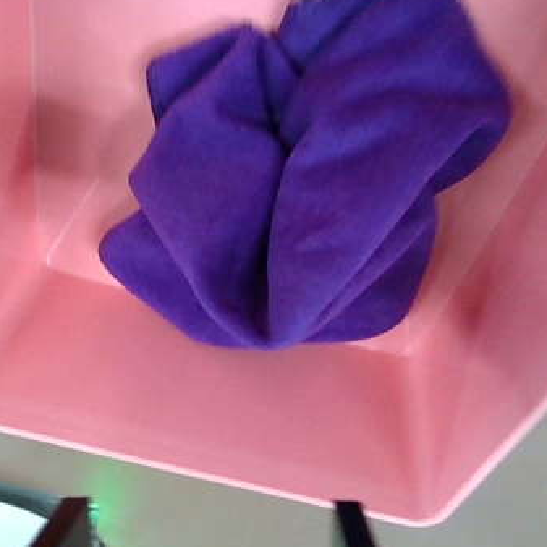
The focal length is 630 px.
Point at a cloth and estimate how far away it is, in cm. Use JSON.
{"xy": [303, 152], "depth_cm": 23.4}
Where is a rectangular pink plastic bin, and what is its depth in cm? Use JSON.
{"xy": [0, 33], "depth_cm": 23.3}
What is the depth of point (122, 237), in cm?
30.5
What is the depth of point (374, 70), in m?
0.227
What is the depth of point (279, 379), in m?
0.336
